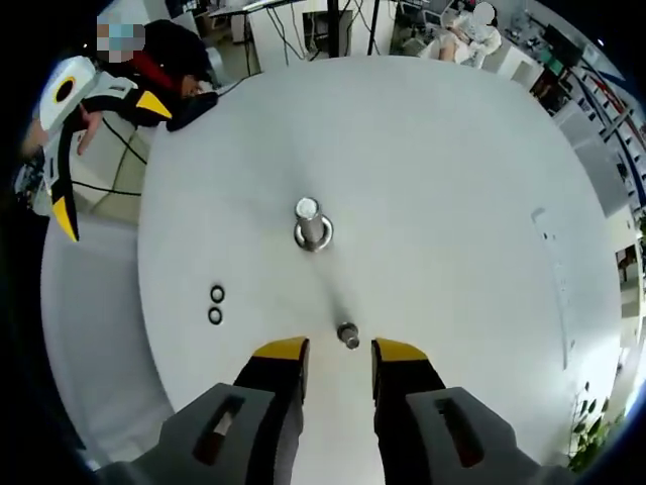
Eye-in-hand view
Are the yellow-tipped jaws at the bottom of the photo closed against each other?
No, they are apart.
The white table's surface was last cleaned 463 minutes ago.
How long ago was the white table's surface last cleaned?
The white table's surface was last cleaned 463 minutes ago.
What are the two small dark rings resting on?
The two small dark rings are resting on the white table.
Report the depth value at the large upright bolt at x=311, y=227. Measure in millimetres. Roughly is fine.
163 mm
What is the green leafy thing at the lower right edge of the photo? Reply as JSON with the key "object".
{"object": "plant"}
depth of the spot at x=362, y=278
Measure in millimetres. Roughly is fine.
202 mm
